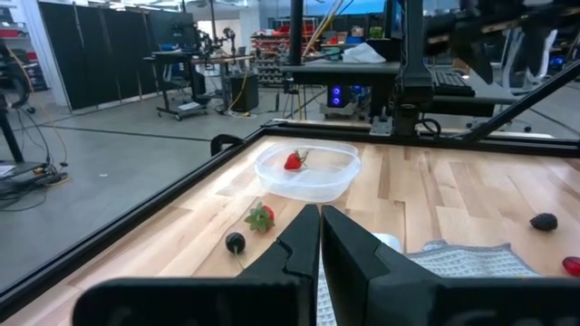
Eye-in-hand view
Prompt: To bring the strawberry near [260, 218] toward the dark berry near [545, 222], should the gripper drag it leftward in the image?
Response: No.

Prompt: Say the dark berry near [545, 222] is blown leftward. Does it drift toward the edge or the middle of the image?
Response: The middle.

